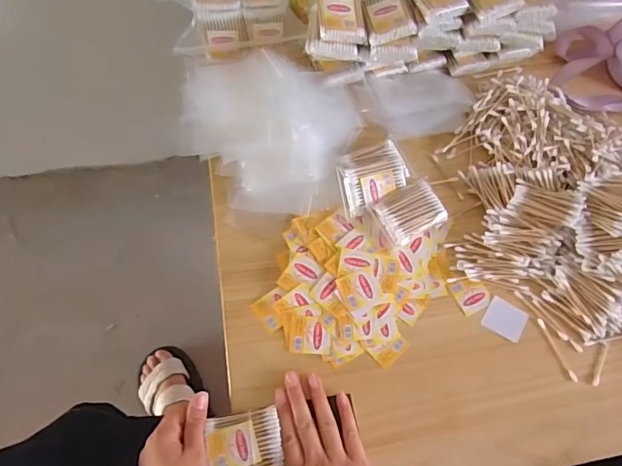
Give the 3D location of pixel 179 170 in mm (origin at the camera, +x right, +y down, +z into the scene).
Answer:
(-320, -152, 1167)

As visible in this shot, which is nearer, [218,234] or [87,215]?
[218,234]

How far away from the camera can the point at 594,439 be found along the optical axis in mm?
451

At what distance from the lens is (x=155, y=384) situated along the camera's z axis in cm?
88.8

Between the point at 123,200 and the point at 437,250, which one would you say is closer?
the point at 437,250

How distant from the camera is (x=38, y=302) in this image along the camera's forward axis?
102.6 cm

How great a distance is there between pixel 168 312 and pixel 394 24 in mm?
753

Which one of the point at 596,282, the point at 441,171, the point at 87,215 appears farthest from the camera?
the point at 87,215

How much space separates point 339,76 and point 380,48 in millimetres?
65

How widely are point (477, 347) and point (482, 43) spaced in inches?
15.27

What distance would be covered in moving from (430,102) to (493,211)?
0.581 feet

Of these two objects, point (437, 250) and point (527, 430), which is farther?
point (437, 250)

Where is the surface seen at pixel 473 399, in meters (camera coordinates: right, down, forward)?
(0.166, 0.171, 0.469)

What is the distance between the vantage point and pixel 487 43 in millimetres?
603

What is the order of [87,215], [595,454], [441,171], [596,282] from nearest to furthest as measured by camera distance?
[595,454] < [596,282] < [441,171] < [87,215]

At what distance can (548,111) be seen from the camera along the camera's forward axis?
0.591 meters

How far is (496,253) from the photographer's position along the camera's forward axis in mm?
525

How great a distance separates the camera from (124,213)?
1.118 meters

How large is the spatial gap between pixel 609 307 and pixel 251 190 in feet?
1.372

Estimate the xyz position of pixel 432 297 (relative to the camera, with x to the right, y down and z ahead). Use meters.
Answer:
(0.136, 0.072, 0.515)

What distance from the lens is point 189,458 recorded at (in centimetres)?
42.9

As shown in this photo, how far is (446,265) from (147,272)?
738 millimetres

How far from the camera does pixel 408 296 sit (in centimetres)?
51.5
